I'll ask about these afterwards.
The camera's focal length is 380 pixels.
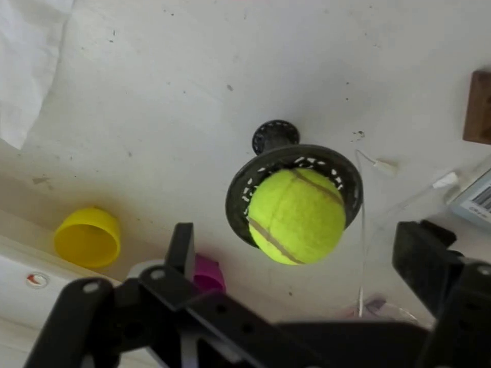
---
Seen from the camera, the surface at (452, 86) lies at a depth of 30.9 centimeters.
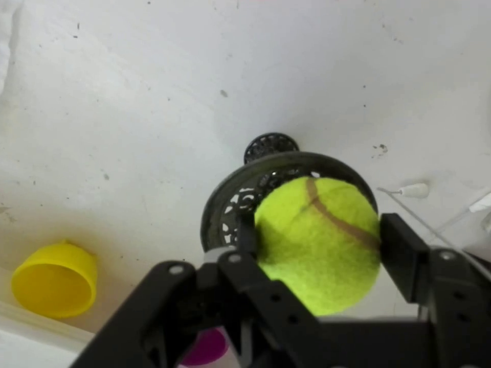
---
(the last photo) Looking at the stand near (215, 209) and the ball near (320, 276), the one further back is the stand.
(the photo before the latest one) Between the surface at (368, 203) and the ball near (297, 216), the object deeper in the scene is the surface at (368, 203).
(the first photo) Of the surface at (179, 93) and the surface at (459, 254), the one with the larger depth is the surface at (459, 254).
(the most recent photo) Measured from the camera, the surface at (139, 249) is 30.8 centimeters away.
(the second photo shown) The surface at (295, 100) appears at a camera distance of 24.9 centimeters.
